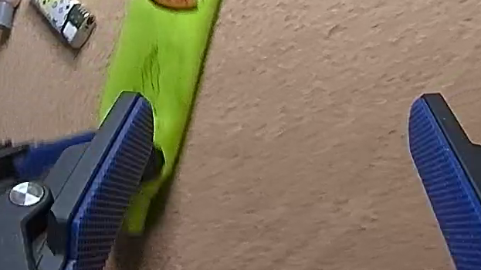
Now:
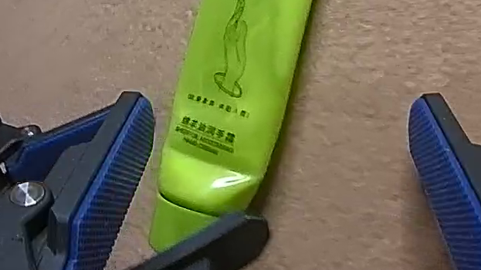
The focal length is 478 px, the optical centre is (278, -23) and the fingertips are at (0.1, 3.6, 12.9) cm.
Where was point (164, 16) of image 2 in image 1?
[101, 89]
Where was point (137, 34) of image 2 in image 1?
[81, 102]
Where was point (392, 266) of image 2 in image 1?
[251, 261]
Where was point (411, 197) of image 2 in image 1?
[262, 211]
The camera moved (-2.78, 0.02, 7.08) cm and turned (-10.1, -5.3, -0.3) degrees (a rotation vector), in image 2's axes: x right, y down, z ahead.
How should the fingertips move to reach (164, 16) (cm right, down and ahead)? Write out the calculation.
Match in image 1: (101, 89)
Lens distortion: too large to triangulate
Estimated depth ≈ 18.9 cm
Right of the camera = (x − centre x) × depth / focal length = (164 − 278) × 18.9 / 478 = -4.5 cm
Down from the camera = (y − centre y) × depth / focal length = (16 − (-23)) × 18.9 / 478 = 1.5 cm
From the fingertips = (right, down, depth) − fingertips = (-4.5, 1.5, 18.9) − (0.1, 3.6, 12.9) = (-4.6, -2.1, 6.0) cm
Between the fingers? no
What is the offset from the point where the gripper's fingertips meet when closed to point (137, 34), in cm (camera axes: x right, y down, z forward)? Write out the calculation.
Match in image 1: (81, 102)
Lens distortion: too large to triangulate
Estimated depth ≈ 19.4 cm
Right of the camera ≈ -5.9 cm
Down from the camera ≈ 2.4 cm
From the fingertips = (right, down, depth) − fingertips = (-5.9, 2.4, 19.4) − (0.1, 3.6, 12.9) = (-6.0, -1.2, 6.5) cm
Between the fingers? no
